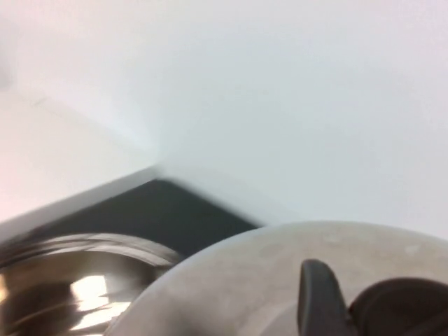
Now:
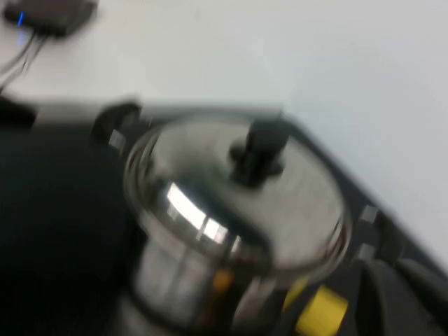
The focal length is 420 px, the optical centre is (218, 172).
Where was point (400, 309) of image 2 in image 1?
on the gripper
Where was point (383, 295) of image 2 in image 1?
on the gripper
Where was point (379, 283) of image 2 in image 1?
on the gripper
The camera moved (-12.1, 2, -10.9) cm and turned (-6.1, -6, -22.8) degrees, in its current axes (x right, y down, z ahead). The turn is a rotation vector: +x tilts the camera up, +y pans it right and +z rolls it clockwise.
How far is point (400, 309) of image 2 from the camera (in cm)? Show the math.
Same point in image 1: it moves with the camera, so can't triangulate
Depth ≈ 8.8 cm
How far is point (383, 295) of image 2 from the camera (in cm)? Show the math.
Same point in image 1: it moves with the camera, so can't triangulate
Depth ≈ 9.4 cm
